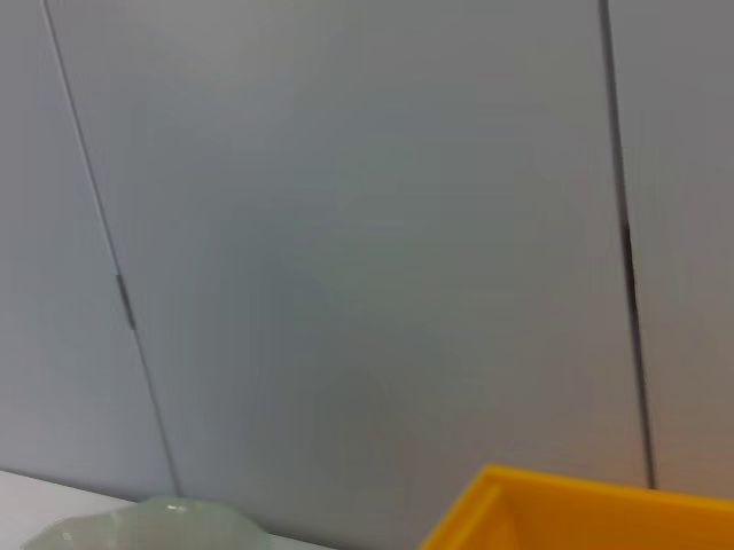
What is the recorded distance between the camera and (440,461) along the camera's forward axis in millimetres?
459

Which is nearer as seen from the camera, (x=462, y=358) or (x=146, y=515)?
(x=462, y=358)

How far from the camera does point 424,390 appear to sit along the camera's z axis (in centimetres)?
44.8

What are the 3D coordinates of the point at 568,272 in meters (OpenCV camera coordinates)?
(0.105, -0.002, 0.377)

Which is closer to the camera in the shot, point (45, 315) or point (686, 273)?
point (686, 273)

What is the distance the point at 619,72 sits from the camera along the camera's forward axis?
1.105 feet

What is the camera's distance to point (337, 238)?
1.465ft

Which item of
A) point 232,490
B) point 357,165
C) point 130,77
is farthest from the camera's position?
point 232,490

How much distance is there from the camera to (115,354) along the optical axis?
1.984 ft

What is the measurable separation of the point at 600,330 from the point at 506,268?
0.199ft

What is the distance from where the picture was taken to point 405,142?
0.402 meters

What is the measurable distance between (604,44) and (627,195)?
0.244ft

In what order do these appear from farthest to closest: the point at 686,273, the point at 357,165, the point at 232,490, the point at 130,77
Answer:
the point at 232,490
the point at 130,77
the point at 357,165
the point at 686,273

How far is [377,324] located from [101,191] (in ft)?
0.842

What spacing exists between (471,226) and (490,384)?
9.9 centimetres

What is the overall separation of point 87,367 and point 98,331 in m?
0.045

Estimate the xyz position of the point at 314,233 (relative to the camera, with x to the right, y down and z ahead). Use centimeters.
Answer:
(-3.9, -2.8, 45.5)

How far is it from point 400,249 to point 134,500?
0.404 metres

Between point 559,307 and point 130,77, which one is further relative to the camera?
point 130,77

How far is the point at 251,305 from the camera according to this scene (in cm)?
50.3

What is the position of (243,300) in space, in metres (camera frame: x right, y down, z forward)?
(-0.095, 0.018, 0.506)

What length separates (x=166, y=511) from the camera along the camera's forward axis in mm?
510

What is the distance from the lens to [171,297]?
1.787ft
